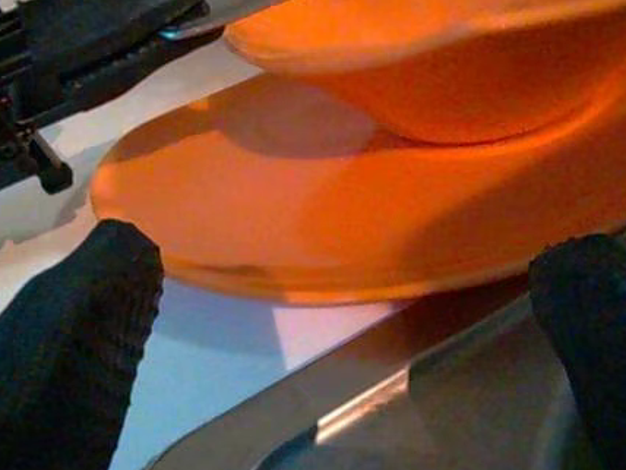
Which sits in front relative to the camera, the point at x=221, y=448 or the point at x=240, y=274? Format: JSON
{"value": "point at x=221, y=448"}
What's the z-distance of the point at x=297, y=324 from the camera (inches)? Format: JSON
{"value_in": 7.1}
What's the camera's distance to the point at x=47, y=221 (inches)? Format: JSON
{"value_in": 11.2}
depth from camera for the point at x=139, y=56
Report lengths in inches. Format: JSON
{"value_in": 7.6}
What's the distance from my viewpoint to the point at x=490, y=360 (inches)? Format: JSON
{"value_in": 5.9}
